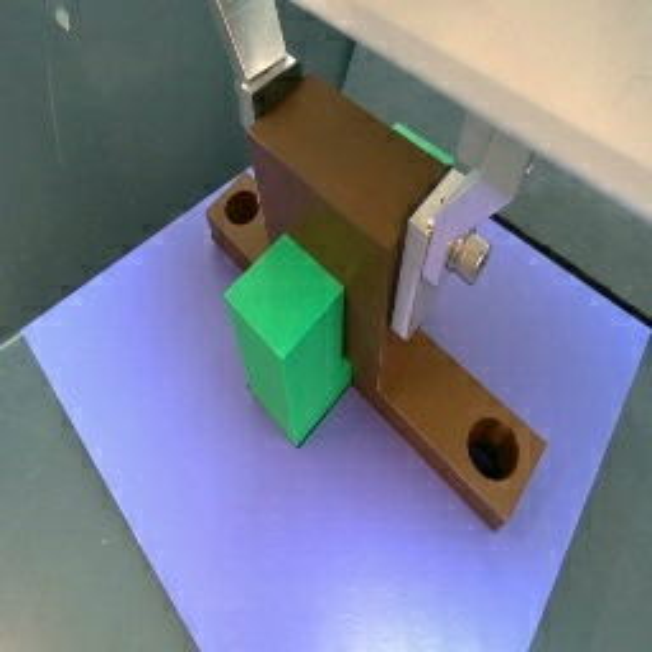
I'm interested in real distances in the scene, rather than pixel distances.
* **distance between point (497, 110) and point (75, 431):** 24.4 cm
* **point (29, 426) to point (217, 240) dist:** 13.6 cm
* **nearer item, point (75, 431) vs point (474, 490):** point (474, 490)
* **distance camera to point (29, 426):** 22.7 cm
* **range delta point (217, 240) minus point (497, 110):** 15.3 cm
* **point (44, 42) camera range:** 22.9 cm
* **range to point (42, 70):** 23.1 cm
